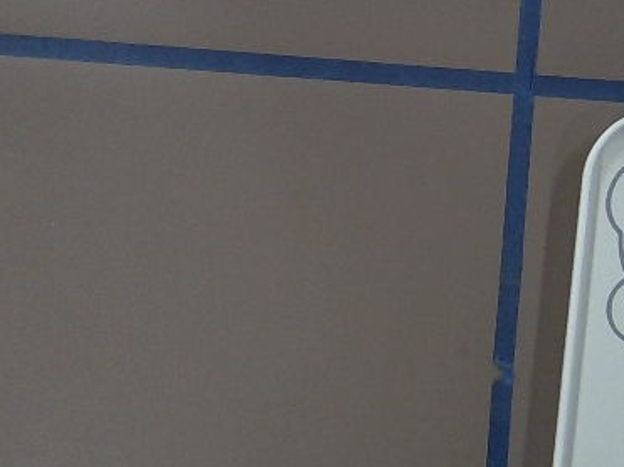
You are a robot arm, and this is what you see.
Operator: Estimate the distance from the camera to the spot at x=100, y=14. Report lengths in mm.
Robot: 371 mm or so.
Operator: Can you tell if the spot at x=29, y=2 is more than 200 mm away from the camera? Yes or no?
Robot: yes
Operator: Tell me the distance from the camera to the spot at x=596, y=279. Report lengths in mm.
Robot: The camera is 355 mm from the spot at x=596, y=279.
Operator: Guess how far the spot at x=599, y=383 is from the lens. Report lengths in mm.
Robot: Close to 356 mm.
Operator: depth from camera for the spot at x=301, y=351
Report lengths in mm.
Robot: 369 mm, roughly.
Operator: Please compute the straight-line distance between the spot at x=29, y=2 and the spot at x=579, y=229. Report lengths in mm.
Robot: About 274 mm.
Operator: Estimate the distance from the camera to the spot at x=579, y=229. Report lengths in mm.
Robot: I'd estimate 349 mm.
